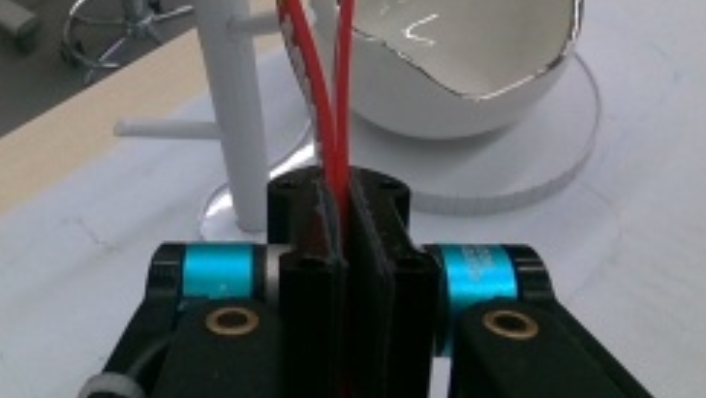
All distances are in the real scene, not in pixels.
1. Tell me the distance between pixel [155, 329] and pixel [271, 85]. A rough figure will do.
329 mm
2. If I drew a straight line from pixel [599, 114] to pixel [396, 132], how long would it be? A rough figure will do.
121 mm
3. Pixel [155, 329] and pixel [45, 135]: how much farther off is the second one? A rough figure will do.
318 mm
